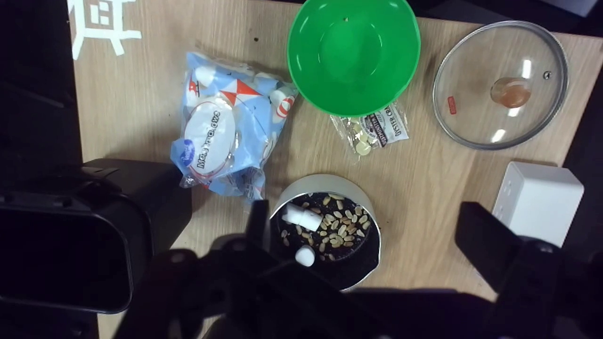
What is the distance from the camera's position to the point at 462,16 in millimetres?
825

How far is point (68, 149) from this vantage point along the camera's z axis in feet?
4.36

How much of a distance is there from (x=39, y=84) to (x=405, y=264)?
1359 mm

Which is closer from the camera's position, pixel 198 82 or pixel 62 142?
pixel 198 82

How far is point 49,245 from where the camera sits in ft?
1.52

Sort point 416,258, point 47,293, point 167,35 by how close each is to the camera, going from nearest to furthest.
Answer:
point 47,293, point 167,35, point 416,258

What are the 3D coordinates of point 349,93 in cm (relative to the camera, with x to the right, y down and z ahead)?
(6.5, -10.6, 47.2)

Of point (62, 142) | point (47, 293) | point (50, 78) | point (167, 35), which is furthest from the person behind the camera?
point (62, 142)

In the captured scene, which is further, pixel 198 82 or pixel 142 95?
pixel 142 95

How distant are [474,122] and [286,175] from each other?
0.28 m

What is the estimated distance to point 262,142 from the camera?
1.532ft

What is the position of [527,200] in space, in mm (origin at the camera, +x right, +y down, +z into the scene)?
(302, 40, 460)

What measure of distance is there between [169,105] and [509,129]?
19.46 inches

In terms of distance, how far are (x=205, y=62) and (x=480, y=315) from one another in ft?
1.46

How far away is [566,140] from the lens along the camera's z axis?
0.48 m

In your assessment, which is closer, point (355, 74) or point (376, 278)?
point (355, 74)

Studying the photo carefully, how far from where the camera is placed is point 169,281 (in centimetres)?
9.5

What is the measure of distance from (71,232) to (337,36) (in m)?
0.46

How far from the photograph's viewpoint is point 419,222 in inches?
21.43

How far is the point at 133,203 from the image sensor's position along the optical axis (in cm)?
39.7

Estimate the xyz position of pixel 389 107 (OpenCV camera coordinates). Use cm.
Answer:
(12.4, -9.0, 48.3)

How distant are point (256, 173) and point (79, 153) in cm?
115.3

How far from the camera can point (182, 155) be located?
1.514ft
